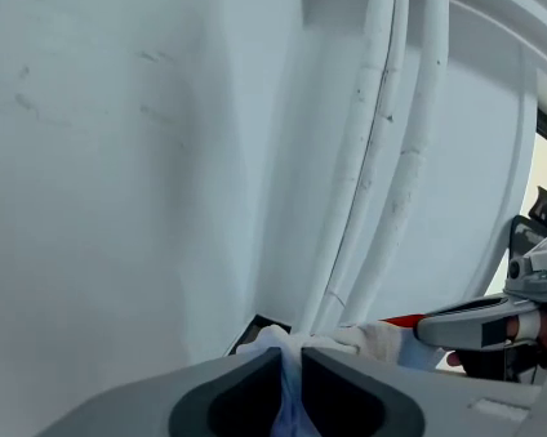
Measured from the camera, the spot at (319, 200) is 79.9 cm away.
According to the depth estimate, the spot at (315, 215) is 81.7 cm from the camera.
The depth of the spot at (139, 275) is 29.8 cm.
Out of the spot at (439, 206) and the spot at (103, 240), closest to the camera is the spot at (103, 240).
